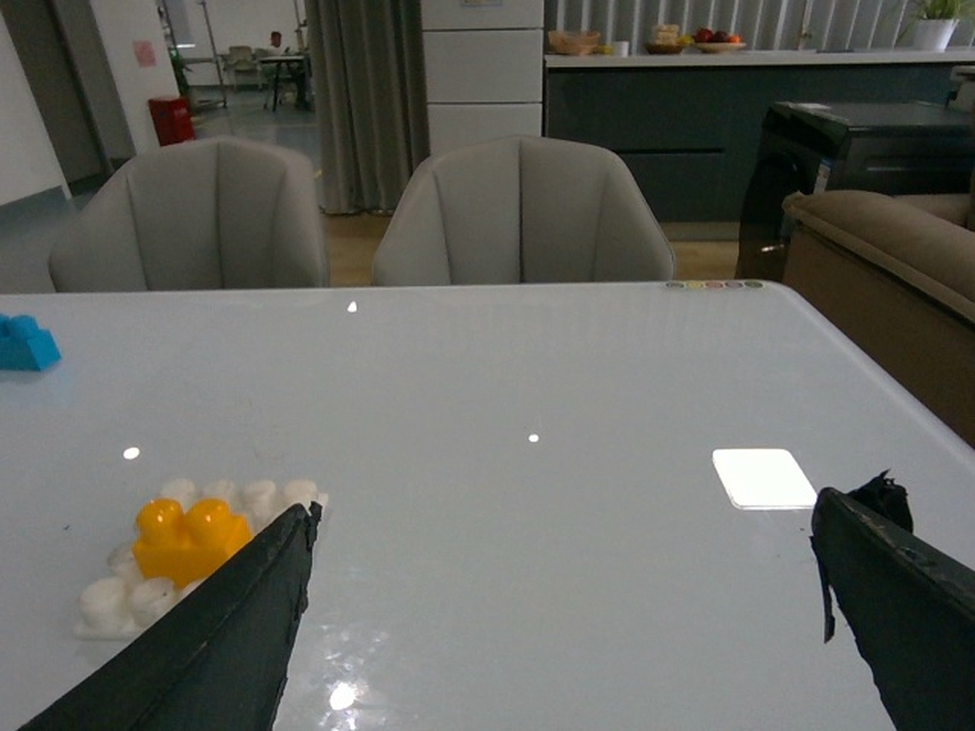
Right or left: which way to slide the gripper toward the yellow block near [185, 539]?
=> The yellow block near [185, 539]? left.
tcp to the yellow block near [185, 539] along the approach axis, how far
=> Approx. 0.197 meters.
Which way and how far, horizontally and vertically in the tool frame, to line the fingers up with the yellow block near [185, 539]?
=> Move 0.198 meters to the left and 0.209 meters down.
